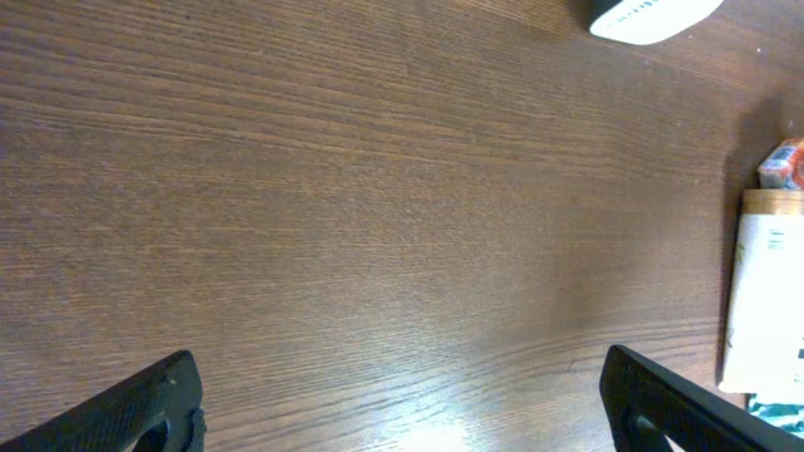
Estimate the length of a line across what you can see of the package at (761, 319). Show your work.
Actual span ≈ 21.6 cm
Edges: (761, 190), (761, 392)
Span in the image = 392 - 190 = 202 px
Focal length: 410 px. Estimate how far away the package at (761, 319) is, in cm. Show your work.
Distance = focal length · actual span / span in the image = 410 · 21.6 / 202 = 43.8 cm
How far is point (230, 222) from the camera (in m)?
0.214
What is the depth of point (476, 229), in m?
0.283
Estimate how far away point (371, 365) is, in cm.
25.0
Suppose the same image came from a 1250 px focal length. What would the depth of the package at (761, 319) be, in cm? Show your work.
Distance = focal length · actual span / span in the image = 1250 · 21.6 / 202 = 133.7 cm
